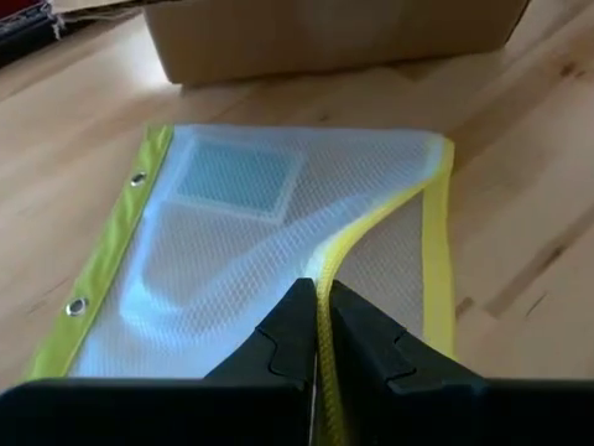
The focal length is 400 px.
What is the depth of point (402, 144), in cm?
32.1
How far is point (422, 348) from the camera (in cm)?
6.7
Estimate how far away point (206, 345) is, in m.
0.255
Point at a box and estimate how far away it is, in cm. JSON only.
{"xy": [225, 39], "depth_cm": 33.1}
